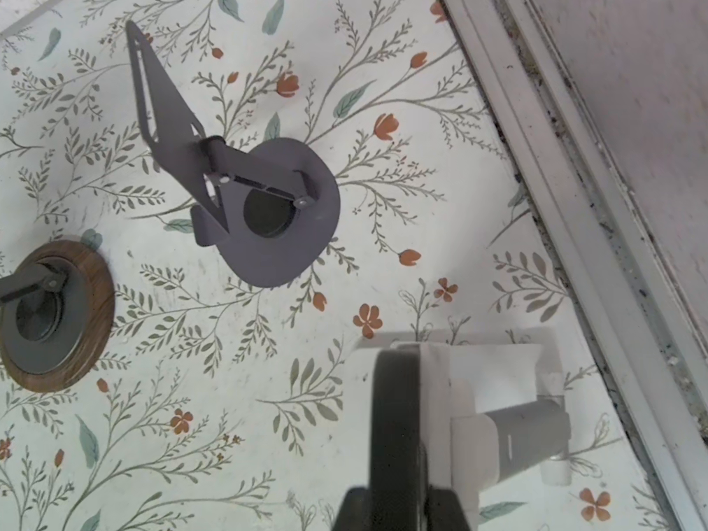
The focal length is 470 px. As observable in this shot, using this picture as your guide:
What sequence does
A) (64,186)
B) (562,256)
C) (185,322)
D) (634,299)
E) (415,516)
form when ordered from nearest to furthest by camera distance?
(415,516) → (562,256) → (634,299) → (185,322) → (64,186)

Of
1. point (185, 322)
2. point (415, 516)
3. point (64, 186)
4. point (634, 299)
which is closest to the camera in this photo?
point (415, 516)

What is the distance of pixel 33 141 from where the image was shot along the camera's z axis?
37.7cm

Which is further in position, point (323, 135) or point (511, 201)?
point (323, 135)

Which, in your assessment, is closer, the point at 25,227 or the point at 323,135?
the point at 323,135

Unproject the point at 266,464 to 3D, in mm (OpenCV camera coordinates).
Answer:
(-46, 102, 269)

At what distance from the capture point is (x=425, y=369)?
0.259 ft

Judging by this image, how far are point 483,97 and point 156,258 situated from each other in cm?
22.4

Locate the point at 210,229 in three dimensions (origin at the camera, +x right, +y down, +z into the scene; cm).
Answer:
(-8.4, -2.1, 29.5)

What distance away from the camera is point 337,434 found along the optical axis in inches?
10.10

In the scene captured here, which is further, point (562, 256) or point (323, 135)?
point (323, 135)

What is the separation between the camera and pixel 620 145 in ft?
0.817

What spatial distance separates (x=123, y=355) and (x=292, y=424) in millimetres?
125

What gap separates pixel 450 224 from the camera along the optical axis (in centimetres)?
24.9

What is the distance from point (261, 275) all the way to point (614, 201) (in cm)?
21.4

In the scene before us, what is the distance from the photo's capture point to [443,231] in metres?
0.250

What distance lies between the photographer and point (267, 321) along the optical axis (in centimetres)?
28.2

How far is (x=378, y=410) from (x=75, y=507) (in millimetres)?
316

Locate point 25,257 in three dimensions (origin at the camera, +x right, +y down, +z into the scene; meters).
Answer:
(-0.231, -0.006, 0.361)

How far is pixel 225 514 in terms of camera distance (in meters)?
0.274

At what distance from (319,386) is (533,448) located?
125mm

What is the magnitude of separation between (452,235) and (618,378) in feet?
0.342

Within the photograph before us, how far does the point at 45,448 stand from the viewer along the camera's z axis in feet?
1.073
